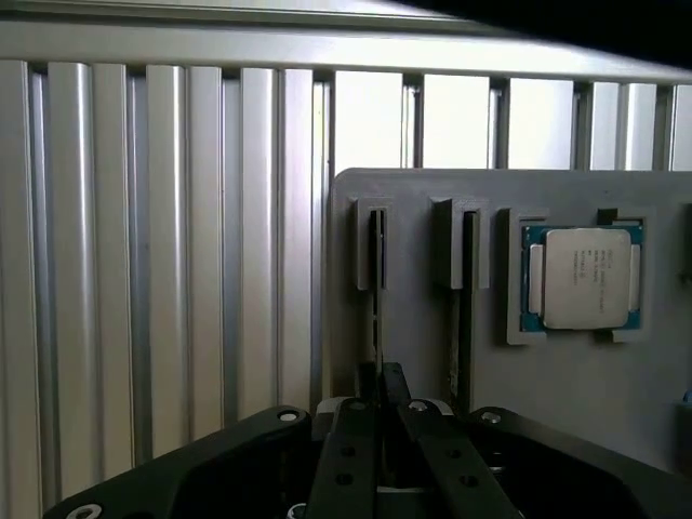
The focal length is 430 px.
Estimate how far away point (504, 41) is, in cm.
19.1
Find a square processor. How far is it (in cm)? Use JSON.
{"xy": [580, 269], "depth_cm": 17.6}
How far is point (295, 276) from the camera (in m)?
0.190
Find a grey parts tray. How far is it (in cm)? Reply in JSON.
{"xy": [609, 388], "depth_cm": 19.5}
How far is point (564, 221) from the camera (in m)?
0.189
